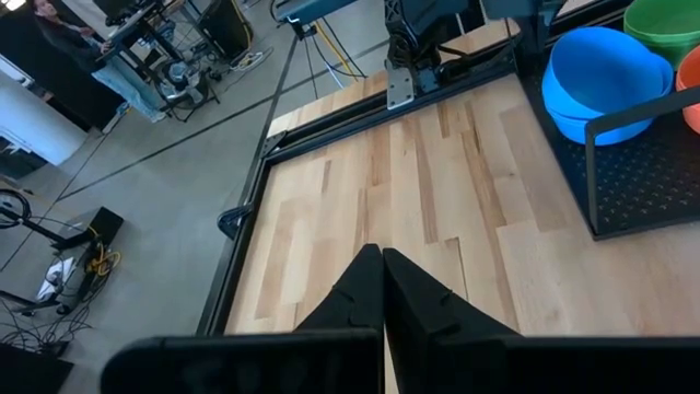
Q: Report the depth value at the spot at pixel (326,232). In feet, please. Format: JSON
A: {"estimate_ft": 1.8}
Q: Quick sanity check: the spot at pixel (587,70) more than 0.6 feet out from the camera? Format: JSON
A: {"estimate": true}
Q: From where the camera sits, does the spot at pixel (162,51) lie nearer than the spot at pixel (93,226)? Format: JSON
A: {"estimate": false}
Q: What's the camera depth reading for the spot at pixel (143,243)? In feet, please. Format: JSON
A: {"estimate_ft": 9.1}
